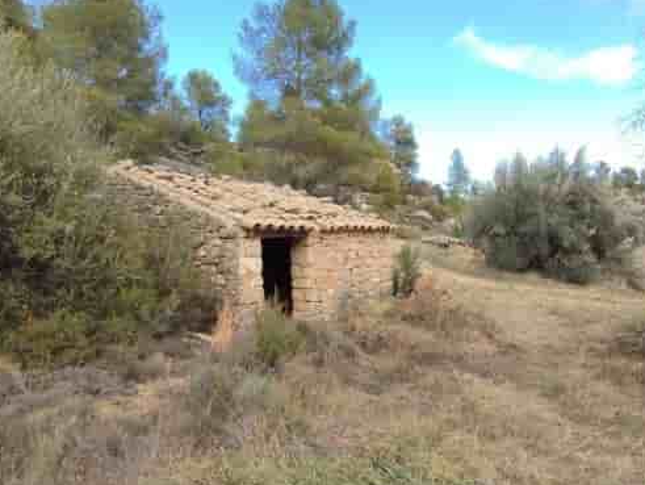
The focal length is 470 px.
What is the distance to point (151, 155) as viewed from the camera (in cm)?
1511

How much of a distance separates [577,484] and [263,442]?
211cm

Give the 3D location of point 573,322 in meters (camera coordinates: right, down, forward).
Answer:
(4.11, 1.31, 7.49)

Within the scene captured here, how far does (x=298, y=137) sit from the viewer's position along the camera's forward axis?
16.1 m

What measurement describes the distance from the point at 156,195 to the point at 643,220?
1658 centimetres

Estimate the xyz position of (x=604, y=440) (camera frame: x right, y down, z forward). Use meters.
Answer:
(2.25, 1.58, 3.62)

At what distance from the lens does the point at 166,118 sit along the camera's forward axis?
50.9ft

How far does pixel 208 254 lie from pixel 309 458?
447 cm

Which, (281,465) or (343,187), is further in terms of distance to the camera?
(343,187)

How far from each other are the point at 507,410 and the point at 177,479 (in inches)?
112

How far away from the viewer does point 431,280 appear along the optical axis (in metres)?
9.12

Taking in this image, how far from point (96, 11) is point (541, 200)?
46.3 feet

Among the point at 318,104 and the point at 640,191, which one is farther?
the point at 640,191

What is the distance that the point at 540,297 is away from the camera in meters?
9.82

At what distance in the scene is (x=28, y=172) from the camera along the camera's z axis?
19.0 feet

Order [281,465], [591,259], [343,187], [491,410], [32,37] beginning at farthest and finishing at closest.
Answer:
1. [343,187]
2. [32,37]
3. [591,259]
4. [491,410]
5. [281,465]

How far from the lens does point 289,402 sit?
3.92 m

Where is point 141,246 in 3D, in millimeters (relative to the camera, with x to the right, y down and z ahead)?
(-2507, 55, 6557)

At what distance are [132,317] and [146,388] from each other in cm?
140

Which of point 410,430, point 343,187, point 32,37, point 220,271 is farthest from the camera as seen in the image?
point 343,187

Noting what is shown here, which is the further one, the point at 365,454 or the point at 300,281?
the point at 300,281

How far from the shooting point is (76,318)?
552cm

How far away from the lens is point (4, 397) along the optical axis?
13.8 feet
